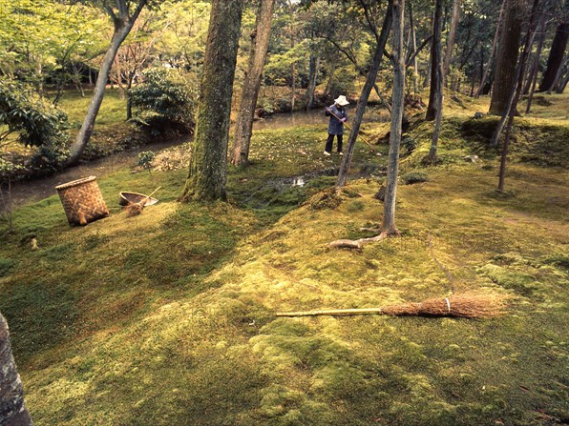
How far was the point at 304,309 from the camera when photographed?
3330mm

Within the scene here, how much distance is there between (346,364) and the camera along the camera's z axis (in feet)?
8.01

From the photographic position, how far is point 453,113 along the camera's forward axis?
1229 cm

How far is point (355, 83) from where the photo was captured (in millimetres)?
34009

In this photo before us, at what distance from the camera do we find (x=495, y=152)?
928cm

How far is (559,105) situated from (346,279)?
17693 mm

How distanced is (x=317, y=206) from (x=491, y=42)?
2882 cm

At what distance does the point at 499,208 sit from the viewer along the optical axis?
5.98 m

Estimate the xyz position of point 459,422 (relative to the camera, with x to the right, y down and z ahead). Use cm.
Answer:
(99, 119, 192)

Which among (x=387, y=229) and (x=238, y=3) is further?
(x=238, y=3)

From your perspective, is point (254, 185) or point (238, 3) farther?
point (254, 185)

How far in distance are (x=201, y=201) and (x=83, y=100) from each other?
68.5ft

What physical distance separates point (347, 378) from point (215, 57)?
640 centimetres

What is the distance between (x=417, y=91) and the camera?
18.9m

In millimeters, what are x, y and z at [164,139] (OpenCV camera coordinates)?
(-6598, -4052, 18676)

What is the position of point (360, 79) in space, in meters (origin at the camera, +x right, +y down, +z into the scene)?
(7.81, -13.75, 34.79)

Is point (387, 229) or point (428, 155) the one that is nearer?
point (387, 229)

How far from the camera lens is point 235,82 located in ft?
71.5

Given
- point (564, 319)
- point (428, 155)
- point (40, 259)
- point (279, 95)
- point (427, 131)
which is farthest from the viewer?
point (279, 95)

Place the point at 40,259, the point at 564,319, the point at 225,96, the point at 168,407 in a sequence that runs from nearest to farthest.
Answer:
the point at 168,407 < the point at 564,319 < the point at 40,259 < the point at 225,96

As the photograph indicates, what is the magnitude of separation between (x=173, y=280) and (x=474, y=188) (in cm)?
631

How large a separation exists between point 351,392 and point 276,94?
30159 mm

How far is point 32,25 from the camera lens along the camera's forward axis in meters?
13.0
